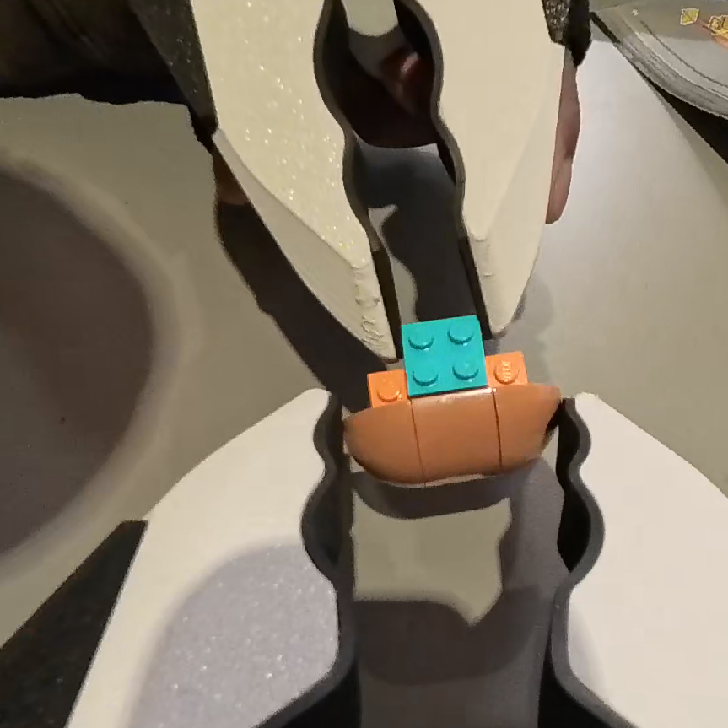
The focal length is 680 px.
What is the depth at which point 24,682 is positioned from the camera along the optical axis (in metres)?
0.072

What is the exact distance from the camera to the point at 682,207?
0.229 meters

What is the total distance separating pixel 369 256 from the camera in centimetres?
13.5

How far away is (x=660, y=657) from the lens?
68 millimetres

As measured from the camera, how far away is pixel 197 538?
0.091m

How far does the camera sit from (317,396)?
0.410 ft

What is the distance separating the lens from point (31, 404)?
212 mm

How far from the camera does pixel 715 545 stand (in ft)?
0.272

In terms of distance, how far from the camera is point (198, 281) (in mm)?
233
